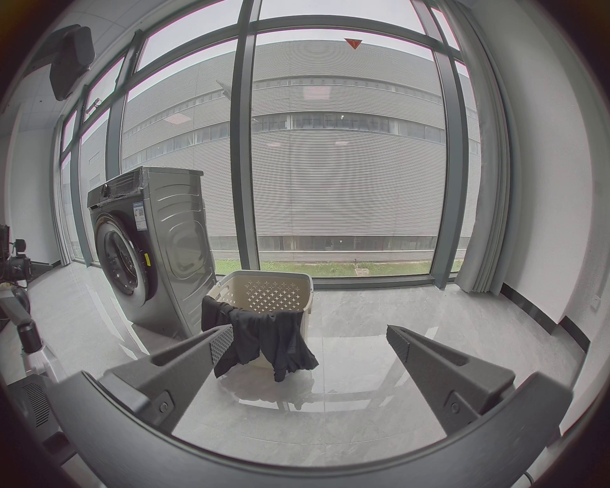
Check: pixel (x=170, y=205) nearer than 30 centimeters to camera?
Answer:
no
